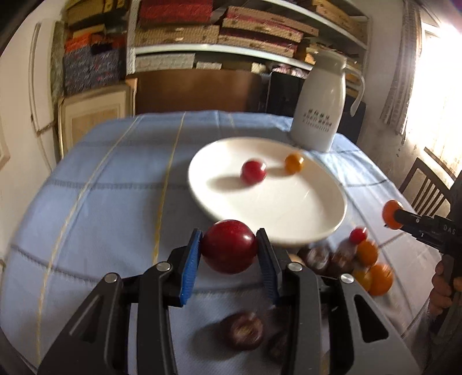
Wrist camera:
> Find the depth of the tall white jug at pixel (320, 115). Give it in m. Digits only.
0.394
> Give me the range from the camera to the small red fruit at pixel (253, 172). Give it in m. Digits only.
0.267
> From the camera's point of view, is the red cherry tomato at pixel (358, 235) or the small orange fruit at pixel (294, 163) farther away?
small orange fruit
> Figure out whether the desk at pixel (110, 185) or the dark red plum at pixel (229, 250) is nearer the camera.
dark red plum
